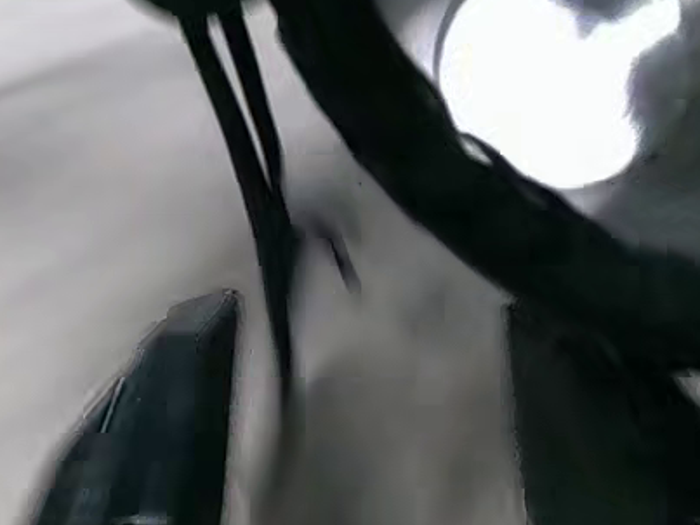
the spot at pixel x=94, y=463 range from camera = 6.4 cm
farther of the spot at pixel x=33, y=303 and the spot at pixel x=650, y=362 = the spot at pixel x=33, y=303
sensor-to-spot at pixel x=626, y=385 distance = 7.3 cm
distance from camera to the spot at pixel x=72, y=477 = 6.3 cm
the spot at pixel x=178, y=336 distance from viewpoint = 7.8 cm
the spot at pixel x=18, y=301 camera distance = 13.6 cm
